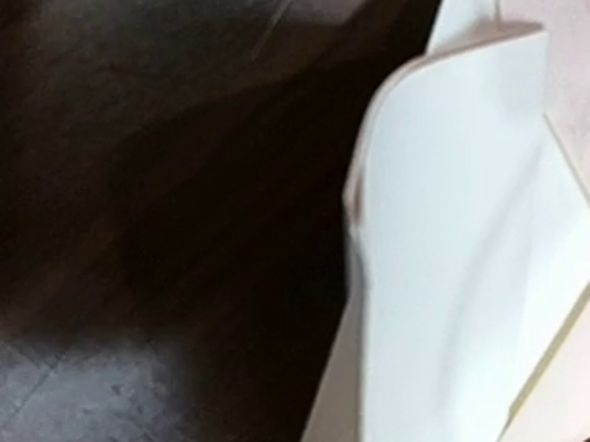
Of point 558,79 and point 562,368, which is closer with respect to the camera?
point 558,79

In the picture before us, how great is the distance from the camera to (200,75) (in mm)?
96

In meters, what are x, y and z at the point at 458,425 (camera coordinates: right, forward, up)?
(0.038, 0.145, -0.049)

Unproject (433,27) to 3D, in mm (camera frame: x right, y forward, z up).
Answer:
(25, 112, 35)

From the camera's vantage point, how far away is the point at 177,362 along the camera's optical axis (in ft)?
0.375

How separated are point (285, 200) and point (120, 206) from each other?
0.095 ft

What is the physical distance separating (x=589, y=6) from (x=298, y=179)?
77 millimetres

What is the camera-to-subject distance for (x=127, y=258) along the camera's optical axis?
0.103m

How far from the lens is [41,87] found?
0.283 ft

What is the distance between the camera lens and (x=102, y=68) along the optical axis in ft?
0.293

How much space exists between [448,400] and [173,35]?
0.097m

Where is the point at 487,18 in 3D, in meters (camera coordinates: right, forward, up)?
(0.037, 0.116, 0.039)

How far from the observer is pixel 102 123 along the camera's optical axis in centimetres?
9.2

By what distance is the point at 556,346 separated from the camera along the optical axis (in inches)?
6.57

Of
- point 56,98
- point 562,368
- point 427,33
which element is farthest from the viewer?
point 562,368

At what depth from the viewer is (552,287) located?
155 mm

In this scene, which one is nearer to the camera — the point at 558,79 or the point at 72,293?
the point at 72,293

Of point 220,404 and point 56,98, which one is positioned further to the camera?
point 220,404

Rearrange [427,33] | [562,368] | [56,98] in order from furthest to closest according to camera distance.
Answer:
[562,368] → [427,33] → [56,98]

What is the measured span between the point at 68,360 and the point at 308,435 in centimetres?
5.8

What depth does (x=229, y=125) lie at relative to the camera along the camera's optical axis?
0.334ft

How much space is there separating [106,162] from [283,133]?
30mm

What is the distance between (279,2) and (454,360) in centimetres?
8.2
